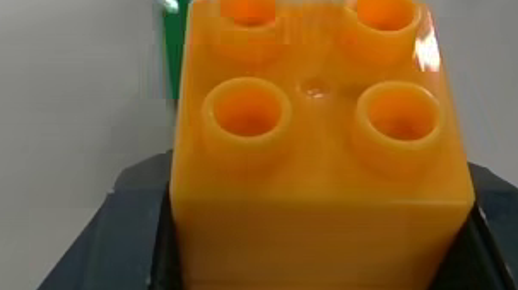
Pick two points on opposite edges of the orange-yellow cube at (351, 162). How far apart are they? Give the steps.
Physical size ≈ 3.3 cm
Edges: (173, 158), (466, 166)
Size in the image = √((466 − 173)² + (166 − 158)²) = 293 px
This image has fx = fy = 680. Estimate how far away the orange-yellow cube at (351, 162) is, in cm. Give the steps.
Distance = focal length × physical size ÷ size in the image = 680 × 3.3 ÷ 293 = 7.7 cm
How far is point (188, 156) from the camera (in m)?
0.077
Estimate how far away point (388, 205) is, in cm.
7.3
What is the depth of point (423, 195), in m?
0.073
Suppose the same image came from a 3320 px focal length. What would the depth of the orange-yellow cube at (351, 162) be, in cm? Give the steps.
Distance = focal length × physical size ÷ size in the image = 3320 × 3.3 ÷ 293 = 37.4 cm
